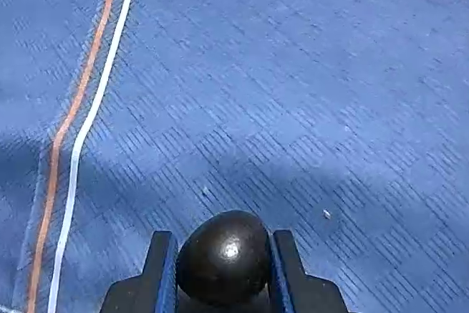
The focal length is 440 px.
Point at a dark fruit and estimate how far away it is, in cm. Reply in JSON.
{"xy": [223, 258], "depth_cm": 10.4}
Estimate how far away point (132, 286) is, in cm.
9.6
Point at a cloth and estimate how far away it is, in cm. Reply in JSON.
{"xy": [362, 68], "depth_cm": 15.2}
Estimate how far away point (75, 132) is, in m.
0.17
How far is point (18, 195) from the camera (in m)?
0.16
